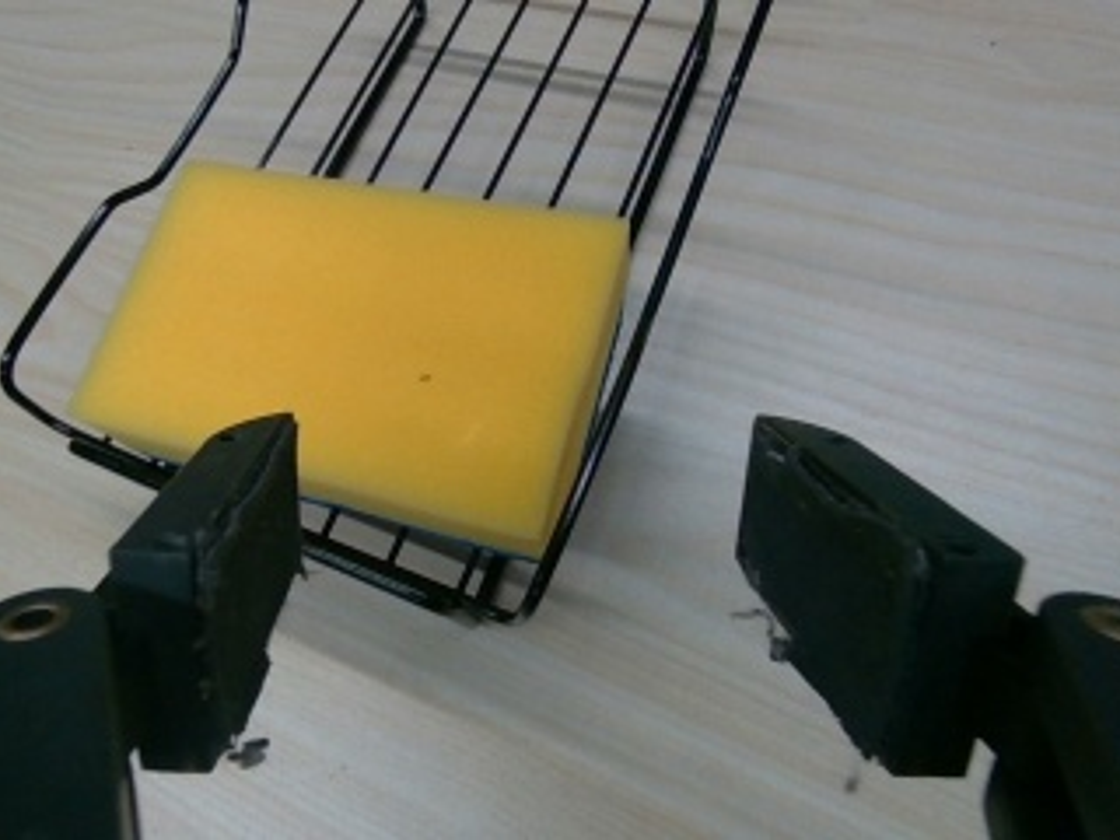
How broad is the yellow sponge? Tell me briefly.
Maybe 72 mm.
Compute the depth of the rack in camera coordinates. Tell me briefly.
Roughly 267 mm.
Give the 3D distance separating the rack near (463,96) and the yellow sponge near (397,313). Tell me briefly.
I get 139 mm.
